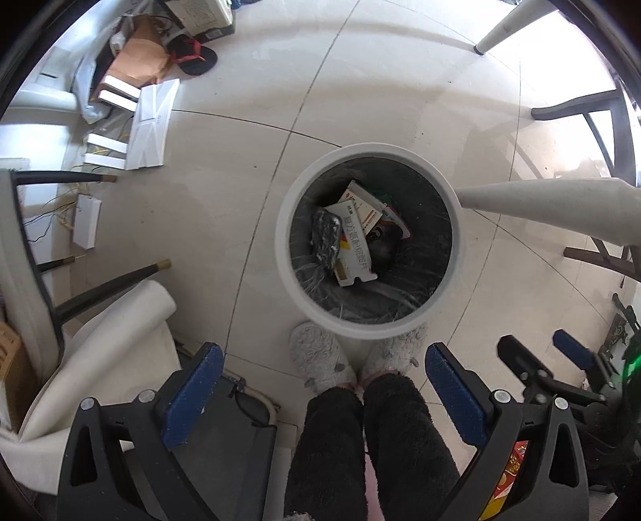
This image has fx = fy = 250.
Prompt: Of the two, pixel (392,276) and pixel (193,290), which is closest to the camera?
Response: Pixel (392,276)

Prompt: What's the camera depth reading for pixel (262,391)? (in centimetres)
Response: 64.0 cm

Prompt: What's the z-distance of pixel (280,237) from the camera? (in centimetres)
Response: 28.1 cm

